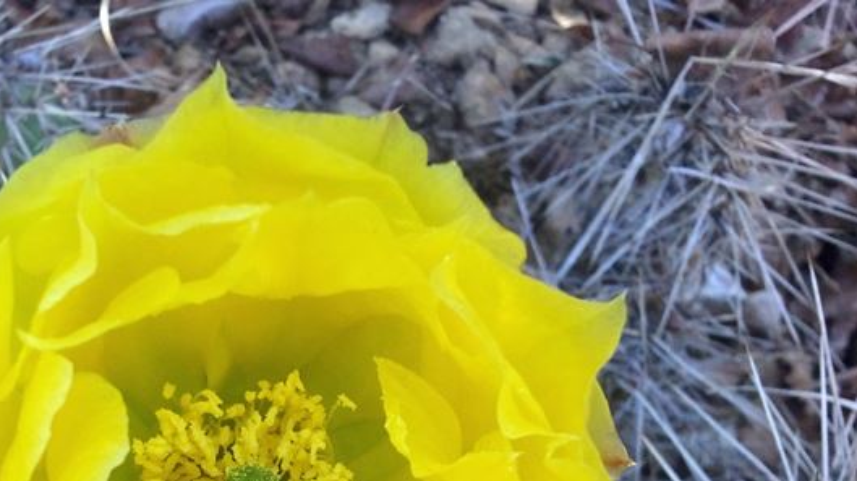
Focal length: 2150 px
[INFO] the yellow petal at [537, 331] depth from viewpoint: 8.2 inches
